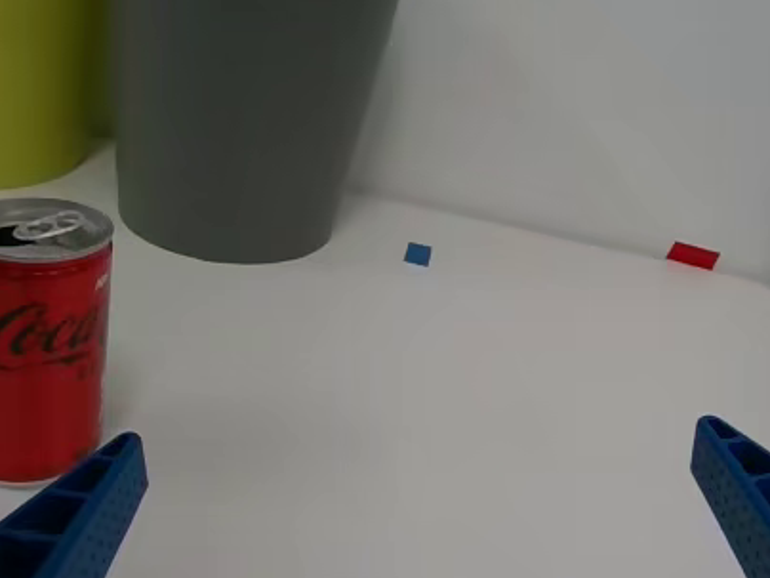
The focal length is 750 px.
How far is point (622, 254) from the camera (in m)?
0.679
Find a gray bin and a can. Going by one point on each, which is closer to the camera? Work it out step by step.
Gray bin: at (252, 79), depth ≈ 44.5 cm
Can: at (39, 342), depth ≈ 26.3 cm
Comparison: 26.3 < 44.5
Answer: can
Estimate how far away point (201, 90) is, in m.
0.447
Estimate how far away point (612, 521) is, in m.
0.347
